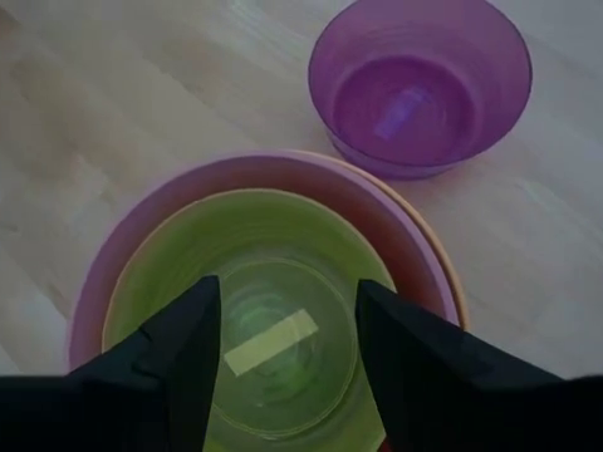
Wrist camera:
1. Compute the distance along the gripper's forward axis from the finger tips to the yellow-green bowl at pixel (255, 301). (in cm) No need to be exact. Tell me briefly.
7 cm more.
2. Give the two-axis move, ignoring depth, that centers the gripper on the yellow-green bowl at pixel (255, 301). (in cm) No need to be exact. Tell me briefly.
About 1 cm to the left and 4 cm down.
